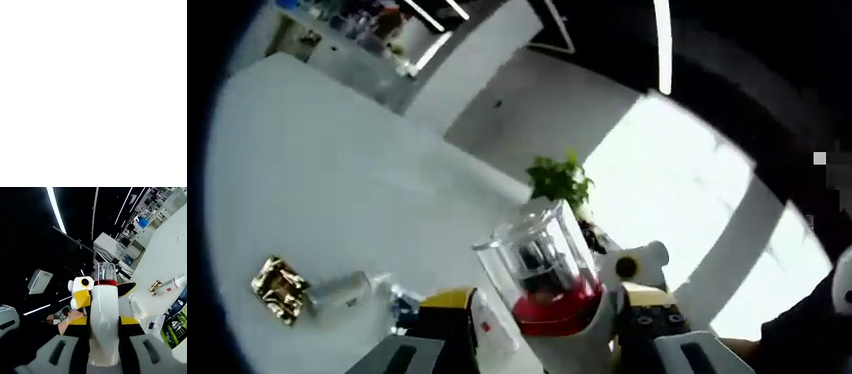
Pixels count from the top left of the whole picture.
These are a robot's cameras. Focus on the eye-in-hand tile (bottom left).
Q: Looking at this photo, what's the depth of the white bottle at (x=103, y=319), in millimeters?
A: Looks like 87 mm.
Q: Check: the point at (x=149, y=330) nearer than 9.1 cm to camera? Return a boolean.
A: False
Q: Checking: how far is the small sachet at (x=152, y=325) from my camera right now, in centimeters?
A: About 16.8 cm.
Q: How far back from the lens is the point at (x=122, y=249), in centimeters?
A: 373.2 cm.
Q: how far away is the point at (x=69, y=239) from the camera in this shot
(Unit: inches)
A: 20.7 in or so.
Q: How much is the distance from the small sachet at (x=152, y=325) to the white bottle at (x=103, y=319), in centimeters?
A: My estimate is 19.9 cm.
